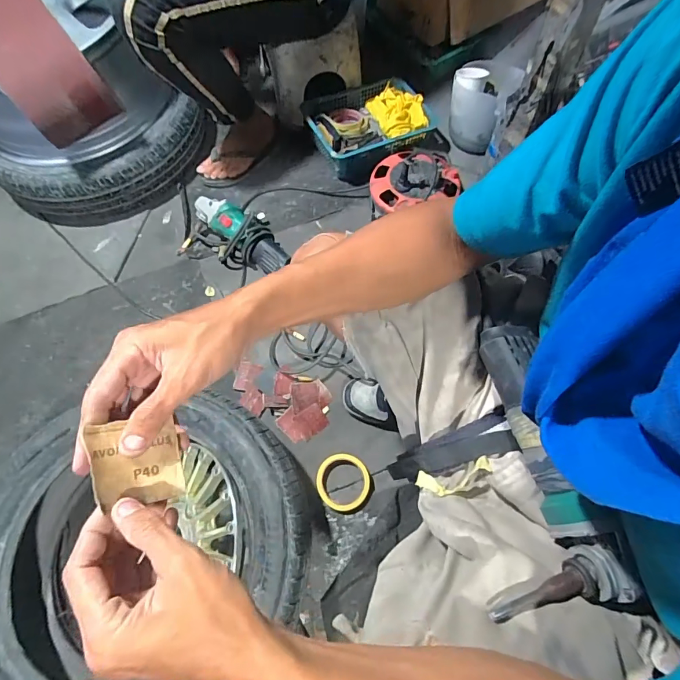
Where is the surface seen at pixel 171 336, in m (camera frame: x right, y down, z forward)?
(-0.124, -0.003, 0.299)

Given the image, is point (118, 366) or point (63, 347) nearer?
point (118, 366)

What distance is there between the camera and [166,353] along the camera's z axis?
29.5cm

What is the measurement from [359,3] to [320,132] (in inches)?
10.23

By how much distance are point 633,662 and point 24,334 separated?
3.714ft

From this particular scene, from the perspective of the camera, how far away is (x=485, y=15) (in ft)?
3.498

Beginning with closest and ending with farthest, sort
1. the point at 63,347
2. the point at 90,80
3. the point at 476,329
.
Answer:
the point at 476,329, the point at 90,80, the point at 63,347

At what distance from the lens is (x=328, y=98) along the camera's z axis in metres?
1.006

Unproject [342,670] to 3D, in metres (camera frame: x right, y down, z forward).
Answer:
(0.002, 0.199, 0.244)

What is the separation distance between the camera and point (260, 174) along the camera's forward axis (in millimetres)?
1029

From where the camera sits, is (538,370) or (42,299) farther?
(42,299)

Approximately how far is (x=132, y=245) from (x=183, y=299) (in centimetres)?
20.7

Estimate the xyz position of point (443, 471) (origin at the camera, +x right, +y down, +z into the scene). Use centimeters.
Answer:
(12.1, 15.4, 47.3)

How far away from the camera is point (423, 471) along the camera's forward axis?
0.480 meters

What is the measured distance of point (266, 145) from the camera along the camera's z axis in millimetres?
1085

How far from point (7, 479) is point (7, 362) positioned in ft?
1.223

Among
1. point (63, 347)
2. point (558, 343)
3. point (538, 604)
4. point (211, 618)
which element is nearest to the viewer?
point (211, 618)

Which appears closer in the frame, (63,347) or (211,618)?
(211,618)

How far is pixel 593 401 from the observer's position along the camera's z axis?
11.33 inches

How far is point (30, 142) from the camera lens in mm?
875

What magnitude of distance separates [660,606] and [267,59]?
1.294 meters

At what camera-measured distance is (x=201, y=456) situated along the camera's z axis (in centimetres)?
65.3

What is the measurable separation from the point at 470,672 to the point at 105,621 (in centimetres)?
22.8
